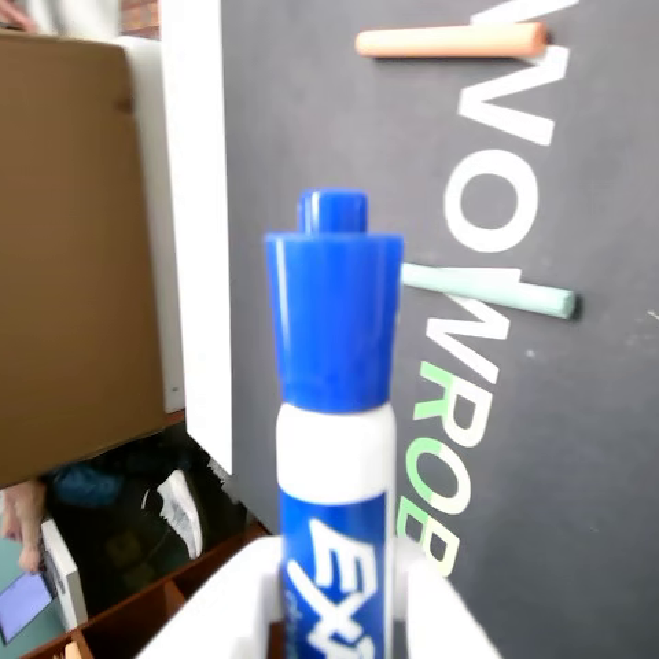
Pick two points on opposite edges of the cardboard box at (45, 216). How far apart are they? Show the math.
Physical span ≈ 39.6 cm
Opposite edges: (45, 36), (45, 471)
Apparent span = 471 − 36 = 435 px
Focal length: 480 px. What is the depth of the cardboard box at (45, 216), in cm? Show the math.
Depth = focal length × physical span ÷ apparent span = 480 × 39.6 ÷ 435 = 43.7 cm
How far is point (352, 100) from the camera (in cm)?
22.4
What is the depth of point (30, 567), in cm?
139.8
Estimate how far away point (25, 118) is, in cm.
37.1
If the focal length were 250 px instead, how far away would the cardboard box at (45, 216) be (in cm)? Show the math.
Depth = focal length × physical span ÷ apparent span = 250 × 39.6 ÷ 435 = 22.8 cm
